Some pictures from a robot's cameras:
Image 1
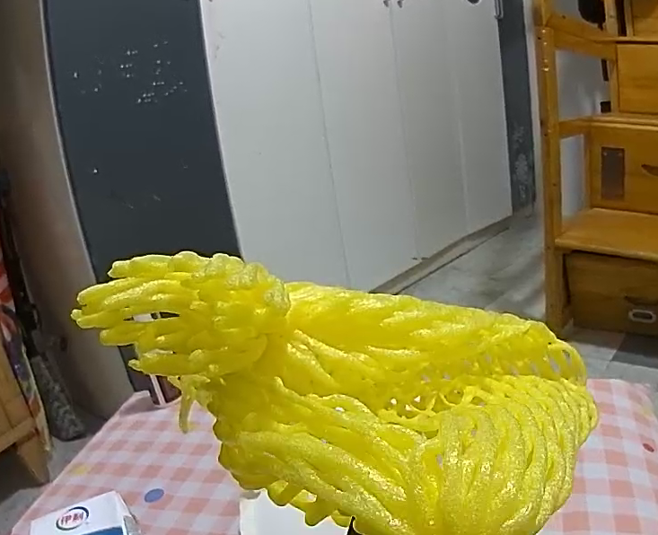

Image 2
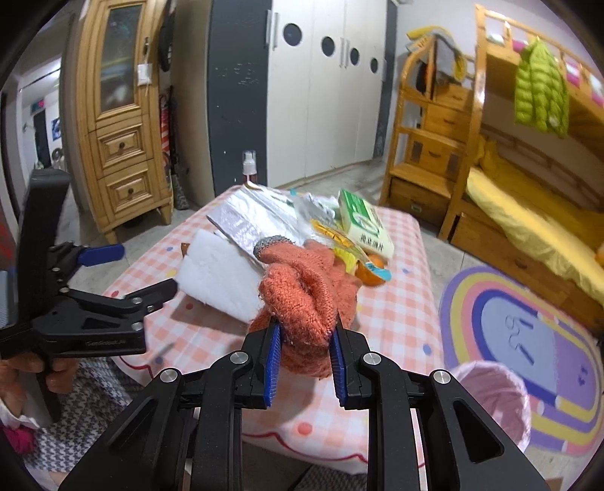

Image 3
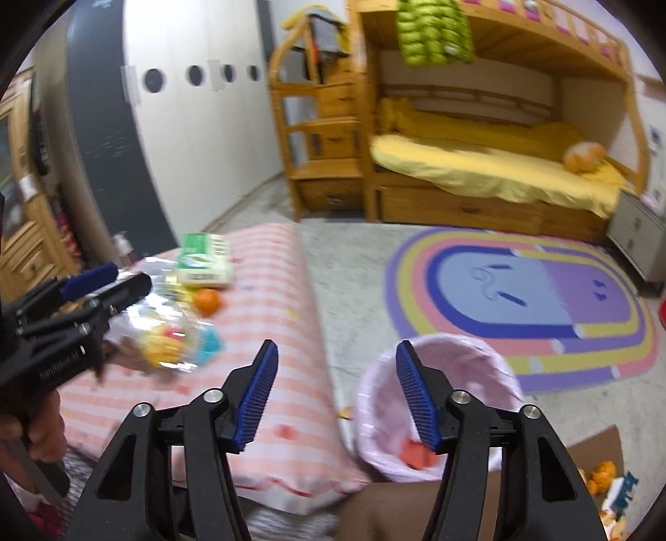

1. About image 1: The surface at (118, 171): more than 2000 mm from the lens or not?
no
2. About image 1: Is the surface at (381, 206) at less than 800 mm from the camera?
no
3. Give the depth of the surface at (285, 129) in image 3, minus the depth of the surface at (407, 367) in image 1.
1060 mm
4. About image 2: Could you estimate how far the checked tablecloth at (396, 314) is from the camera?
260 mm
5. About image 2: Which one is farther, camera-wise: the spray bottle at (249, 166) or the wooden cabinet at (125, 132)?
the wooden cabinet
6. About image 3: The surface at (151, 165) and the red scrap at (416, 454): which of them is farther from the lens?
the surface at (151, 165)
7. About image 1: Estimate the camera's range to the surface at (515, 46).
2366 mm
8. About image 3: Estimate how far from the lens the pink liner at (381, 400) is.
406 mm
